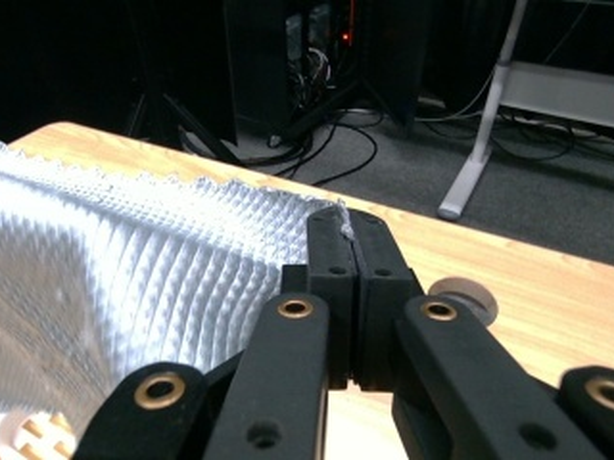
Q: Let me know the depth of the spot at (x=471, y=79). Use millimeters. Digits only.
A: 1662
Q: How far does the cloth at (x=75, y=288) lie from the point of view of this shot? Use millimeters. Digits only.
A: 129
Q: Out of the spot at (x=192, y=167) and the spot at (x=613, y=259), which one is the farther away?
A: spot at (x=613, y=259)
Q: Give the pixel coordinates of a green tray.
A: not in view
